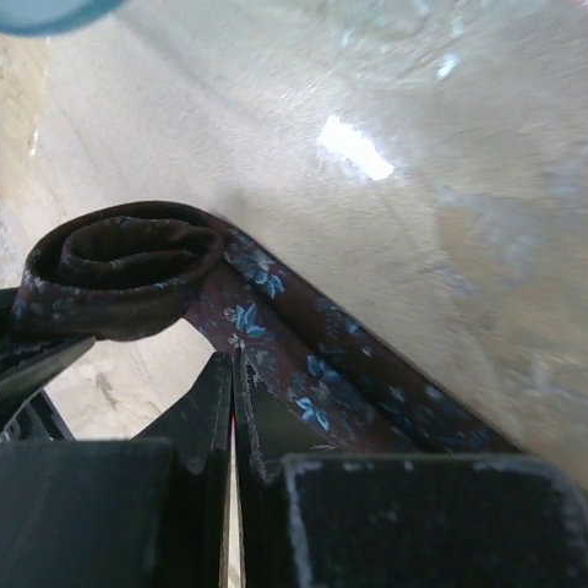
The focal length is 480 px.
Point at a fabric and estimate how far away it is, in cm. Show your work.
Position in the image: (120, 272)
Edges: (37, 245), (445, 392)
Size in the image = √((445 - 37)² + (392 - 245)²) = 434 px
True size ≈ 12.7 cm
Depth = focal length × true size / size in the image = 480 × 12.7 / 434 = 14.0 cm
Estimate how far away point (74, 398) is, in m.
0.31
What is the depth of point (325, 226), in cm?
15.3
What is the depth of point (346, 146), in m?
0.14
